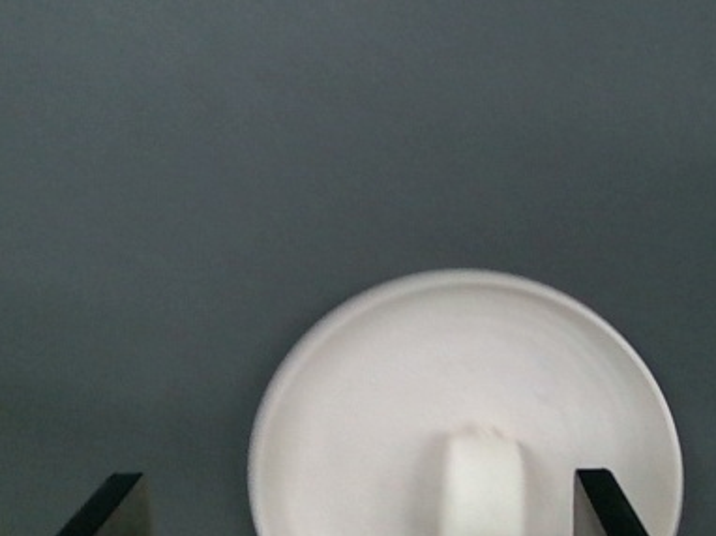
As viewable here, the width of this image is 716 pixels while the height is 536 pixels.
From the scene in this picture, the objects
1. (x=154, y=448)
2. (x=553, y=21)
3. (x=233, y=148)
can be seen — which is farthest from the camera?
(x=154, y=448)

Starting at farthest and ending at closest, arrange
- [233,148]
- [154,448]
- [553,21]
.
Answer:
[154,448] > [233,148] > [553,21]

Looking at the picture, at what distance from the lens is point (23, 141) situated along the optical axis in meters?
0.362

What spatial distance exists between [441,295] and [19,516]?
24.5 cm

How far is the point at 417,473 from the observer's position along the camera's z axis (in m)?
0.354

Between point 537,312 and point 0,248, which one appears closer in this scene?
point 537,312

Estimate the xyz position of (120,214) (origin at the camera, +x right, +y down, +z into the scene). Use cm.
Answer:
(-11.5, -2.6, 36.1)

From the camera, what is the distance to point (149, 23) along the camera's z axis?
0.349m

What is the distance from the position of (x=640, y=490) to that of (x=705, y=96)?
187mm

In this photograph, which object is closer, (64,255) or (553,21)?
(553,21)

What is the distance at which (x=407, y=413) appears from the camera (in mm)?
350

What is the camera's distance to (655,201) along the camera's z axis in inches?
13.08

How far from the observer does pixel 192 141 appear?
353 millimetres

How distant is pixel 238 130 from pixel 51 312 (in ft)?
0.429

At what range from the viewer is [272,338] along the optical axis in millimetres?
361

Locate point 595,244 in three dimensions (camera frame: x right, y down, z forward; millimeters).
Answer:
(113, -11, 338)

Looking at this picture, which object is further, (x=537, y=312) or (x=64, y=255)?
(x=64, y=255)

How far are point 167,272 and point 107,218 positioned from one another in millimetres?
39

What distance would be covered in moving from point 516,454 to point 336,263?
12.6 centimetres

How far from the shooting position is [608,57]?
32.7cm

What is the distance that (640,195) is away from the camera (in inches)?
13.10

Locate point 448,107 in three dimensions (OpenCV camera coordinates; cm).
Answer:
(4.3, -7.6, 33.8)

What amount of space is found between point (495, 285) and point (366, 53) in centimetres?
12.4
